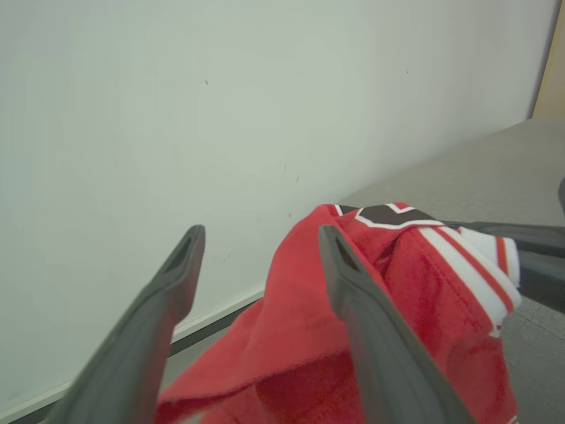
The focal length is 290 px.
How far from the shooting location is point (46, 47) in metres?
0.365

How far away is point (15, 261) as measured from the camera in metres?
0.422

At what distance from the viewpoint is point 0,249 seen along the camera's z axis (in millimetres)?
405

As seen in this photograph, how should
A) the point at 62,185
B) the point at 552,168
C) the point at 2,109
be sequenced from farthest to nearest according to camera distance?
the point at 552,168, the point at 62,185, the point at 2,109

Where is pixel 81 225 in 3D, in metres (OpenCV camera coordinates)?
(-0.352, 0.024, 0.466)

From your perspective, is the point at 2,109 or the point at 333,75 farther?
the point at 333,75

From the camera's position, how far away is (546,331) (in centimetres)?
33.7

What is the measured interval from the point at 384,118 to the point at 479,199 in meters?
0.366

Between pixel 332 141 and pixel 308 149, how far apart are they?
77mm

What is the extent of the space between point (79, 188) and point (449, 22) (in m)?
1.007

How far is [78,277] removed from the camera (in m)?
0.489

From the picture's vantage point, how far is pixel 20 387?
0.483 m

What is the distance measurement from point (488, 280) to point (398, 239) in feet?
0.130

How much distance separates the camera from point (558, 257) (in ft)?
0.440

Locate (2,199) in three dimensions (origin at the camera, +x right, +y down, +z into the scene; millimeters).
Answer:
(-429, -20, 389)

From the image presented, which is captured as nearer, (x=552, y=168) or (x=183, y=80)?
(x=183, y=80)

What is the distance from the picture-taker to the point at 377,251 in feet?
0.464
